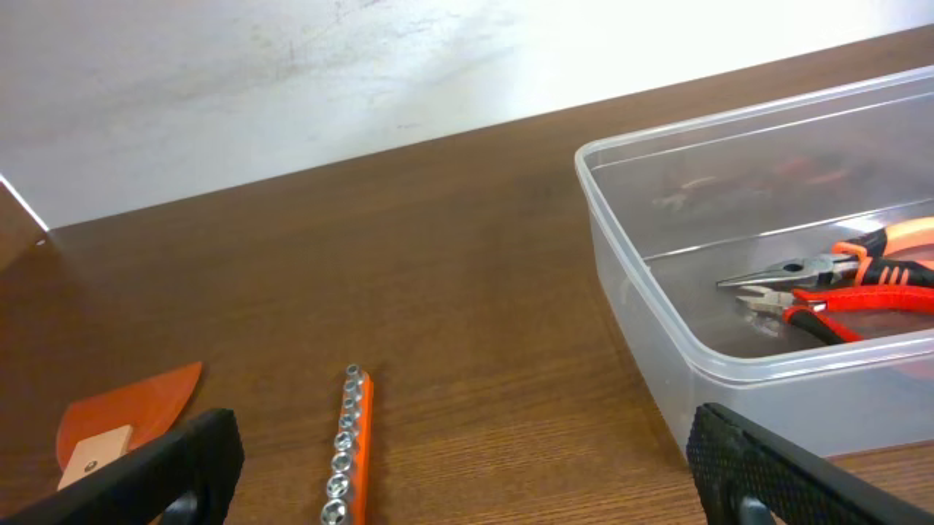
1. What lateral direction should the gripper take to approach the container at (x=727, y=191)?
right
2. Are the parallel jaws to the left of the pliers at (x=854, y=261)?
yes
